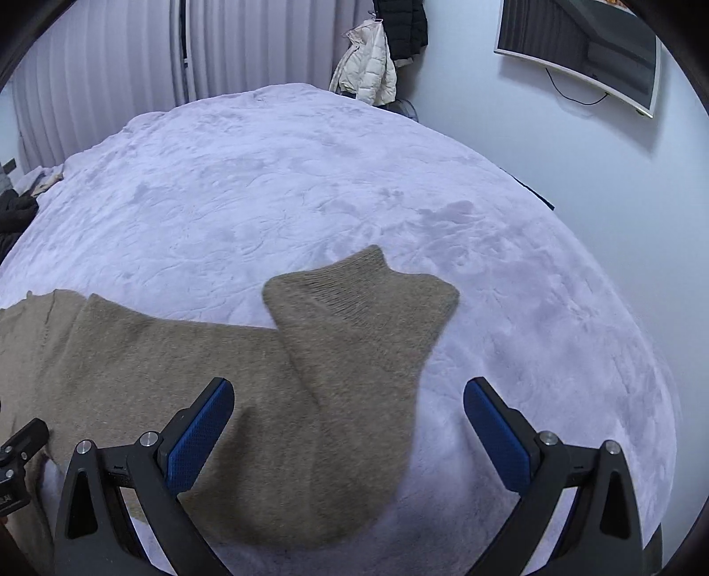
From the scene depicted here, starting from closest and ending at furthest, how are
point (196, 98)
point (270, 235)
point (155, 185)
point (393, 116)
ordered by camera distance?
point (270, 235) → point (155, 185) → point (393, 116) → point (196, 98)

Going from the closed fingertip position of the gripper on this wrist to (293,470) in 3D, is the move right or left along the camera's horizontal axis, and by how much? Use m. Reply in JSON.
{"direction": "left", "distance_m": 0.026}

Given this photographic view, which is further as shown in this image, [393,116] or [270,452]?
[393,116]

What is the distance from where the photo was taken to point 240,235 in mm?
227

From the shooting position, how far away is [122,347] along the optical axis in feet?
0.472

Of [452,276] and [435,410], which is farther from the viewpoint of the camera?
[452,276]

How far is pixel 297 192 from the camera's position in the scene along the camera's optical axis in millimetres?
270

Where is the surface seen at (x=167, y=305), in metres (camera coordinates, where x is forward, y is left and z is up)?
(0.176, 0.138, -0.002)

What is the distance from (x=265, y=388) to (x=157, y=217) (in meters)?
0.255

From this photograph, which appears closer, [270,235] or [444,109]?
[270,235]

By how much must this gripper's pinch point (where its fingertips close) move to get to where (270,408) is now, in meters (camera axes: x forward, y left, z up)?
(0.001, 0.041, -0.018)

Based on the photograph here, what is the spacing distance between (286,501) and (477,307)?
0.160 meters

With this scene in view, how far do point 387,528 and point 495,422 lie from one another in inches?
2.81

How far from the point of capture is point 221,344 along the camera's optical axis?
154 mm

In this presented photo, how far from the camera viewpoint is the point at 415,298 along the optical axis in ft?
0.553

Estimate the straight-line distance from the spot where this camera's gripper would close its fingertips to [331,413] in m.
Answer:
0.020

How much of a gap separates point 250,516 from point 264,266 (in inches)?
6.72

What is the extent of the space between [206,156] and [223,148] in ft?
0.123

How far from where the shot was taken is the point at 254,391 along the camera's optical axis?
0.445 ft

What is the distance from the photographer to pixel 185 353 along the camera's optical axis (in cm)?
14.9

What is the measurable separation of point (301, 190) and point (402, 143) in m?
0.195

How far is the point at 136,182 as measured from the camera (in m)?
0.320

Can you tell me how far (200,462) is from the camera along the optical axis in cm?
7.1

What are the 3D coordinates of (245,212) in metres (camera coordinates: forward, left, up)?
(0.248, 0.101, 0.090)

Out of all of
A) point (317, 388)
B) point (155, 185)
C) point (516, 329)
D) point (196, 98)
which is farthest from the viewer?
point (196, 98)

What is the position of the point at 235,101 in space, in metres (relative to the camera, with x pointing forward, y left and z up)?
(0.682, 0.381, 0.686)

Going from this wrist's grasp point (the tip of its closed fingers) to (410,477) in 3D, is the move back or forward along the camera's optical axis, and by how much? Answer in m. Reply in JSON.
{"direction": "back", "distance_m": 0.022}
